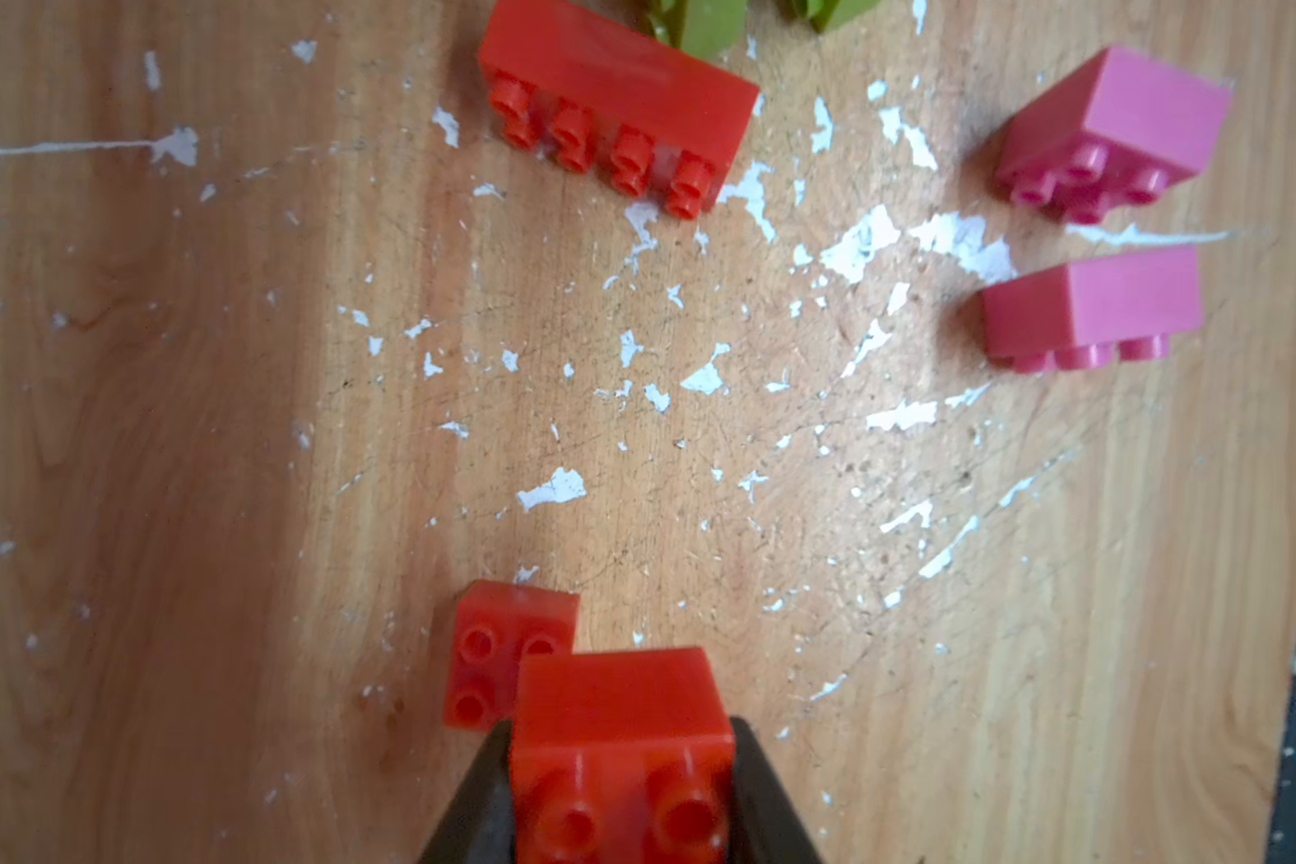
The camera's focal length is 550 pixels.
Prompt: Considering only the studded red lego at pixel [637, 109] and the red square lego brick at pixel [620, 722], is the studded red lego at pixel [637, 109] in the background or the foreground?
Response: the background

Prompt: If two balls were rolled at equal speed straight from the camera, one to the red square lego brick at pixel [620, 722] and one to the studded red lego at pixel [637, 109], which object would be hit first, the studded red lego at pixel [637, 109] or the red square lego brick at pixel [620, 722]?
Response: the red square lego brick

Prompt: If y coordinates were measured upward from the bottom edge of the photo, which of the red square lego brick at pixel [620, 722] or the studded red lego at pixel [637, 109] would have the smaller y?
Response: the red square lego brick

